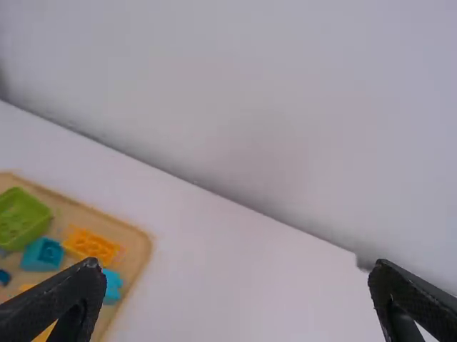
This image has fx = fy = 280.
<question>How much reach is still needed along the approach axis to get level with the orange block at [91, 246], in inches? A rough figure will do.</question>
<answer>About 8 inches.</answer>
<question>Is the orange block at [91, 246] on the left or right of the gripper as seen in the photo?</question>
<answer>Left, judging by the image.</answer>
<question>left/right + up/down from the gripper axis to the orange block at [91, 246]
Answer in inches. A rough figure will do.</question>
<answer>It's 7 inches left and 7 inches down.</answer>
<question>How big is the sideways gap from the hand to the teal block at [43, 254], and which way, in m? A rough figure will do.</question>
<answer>Maybe 0.23 metres left.</answer>
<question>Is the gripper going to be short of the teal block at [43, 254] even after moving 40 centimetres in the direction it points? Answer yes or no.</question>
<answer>No</answer>
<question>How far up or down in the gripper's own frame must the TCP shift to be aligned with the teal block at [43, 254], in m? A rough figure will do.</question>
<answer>It's 0.16 metres down in the gripper's frame.</answer>
